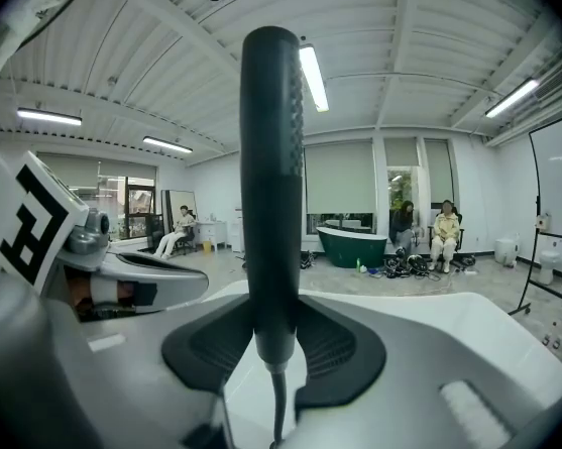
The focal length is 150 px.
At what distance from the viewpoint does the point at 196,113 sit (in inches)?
81.67

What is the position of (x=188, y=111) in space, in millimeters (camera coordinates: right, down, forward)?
(-1572, -1927, 1971)

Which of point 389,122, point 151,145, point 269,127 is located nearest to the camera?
point 269,127

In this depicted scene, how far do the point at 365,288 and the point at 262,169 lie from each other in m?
2.15

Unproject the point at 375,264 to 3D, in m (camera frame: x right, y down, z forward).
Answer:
(1.568, 0.670, 2.256)

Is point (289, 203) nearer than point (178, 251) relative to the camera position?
Yes

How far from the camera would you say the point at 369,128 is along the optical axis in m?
2.56

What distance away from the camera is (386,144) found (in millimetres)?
2522

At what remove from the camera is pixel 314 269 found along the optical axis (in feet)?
7.95

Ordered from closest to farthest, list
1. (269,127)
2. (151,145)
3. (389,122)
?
1. (269,127)
2. (389,122)
3. (151,145)

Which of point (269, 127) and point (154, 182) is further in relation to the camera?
point (154, 182)

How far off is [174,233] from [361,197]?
14.416ft

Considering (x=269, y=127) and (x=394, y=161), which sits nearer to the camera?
(x=269, y=127)

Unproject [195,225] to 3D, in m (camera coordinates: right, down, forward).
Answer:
(-2.363, 0.034, 3.848)

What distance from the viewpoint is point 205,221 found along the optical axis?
147.95 inches

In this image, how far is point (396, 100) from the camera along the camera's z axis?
5.599ft

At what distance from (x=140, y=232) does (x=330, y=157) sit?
531.9 centimetres

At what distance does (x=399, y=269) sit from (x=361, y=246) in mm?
671

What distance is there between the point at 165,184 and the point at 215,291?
3.90 metres

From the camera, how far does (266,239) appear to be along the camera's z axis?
0.07 meters

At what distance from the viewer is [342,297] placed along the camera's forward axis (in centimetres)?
69.9

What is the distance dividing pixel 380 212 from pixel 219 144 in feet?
13.08

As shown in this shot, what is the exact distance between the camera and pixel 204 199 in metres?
4.24
